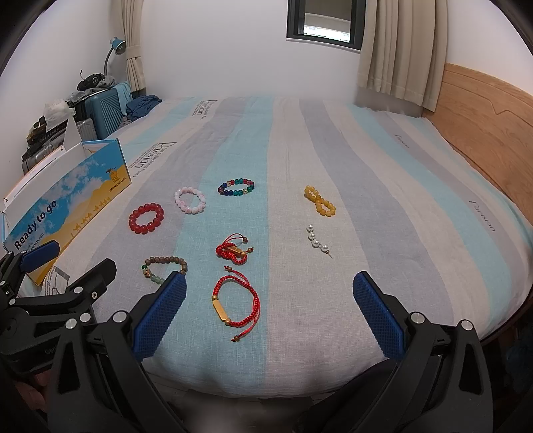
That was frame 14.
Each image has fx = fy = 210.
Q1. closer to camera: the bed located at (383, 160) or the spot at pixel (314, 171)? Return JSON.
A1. {"answer": "spot at pixel (314, 171)"}

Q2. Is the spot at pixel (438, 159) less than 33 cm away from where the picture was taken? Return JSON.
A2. {"answer": false}

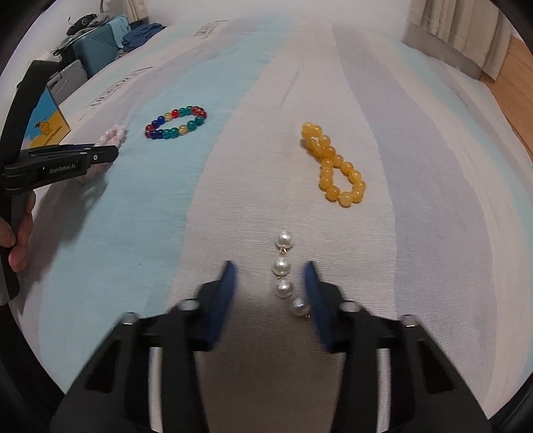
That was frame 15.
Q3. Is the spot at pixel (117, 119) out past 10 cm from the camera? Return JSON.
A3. {"answer": true}

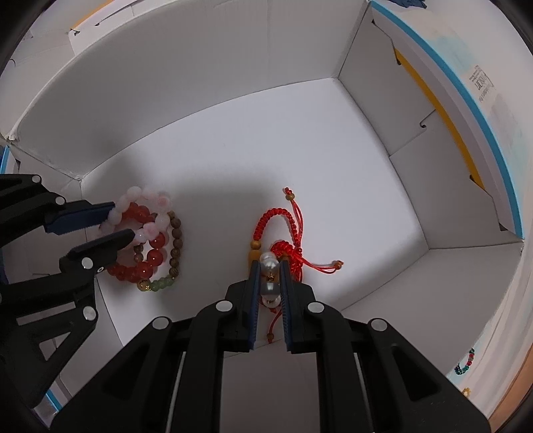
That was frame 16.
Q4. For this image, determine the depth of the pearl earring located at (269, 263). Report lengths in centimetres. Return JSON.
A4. {"answer_cm": 12.5}

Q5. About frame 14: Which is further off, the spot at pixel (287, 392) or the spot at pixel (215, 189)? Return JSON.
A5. {"answer": "spot at pixel (215, 189)"}

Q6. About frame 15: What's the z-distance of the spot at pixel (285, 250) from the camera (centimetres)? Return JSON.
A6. {"answer_cm": 12.4}

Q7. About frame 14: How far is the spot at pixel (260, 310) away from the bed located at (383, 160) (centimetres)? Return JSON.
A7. {"answer_cm": 61.7}

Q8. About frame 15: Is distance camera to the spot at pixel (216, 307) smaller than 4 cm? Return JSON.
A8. {"answer": false}

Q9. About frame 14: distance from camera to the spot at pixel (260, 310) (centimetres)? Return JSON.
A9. {"answer_cm": 22.9}

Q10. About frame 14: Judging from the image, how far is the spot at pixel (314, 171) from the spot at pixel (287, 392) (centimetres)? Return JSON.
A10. {"answer_cm": 45.5}

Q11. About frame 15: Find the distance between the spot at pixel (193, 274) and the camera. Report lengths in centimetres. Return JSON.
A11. {"answer_cm": 11.6}

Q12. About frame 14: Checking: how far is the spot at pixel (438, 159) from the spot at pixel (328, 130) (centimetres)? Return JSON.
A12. {"answer_cm": 56.2}

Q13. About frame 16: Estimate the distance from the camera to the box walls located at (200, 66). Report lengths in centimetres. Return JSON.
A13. {"answer_cm": 12.7}

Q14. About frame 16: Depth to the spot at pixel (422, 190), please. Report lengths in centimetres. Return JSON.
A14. {"answer_cm": 15.5}

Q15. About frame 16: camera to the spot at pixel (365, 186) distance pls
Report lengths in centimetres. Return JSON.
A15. {"answer_cm": 17.6}

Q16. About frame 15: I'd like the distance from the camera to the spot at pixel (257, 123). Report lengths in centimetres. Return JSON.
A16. {"answer_cm": 18.8}

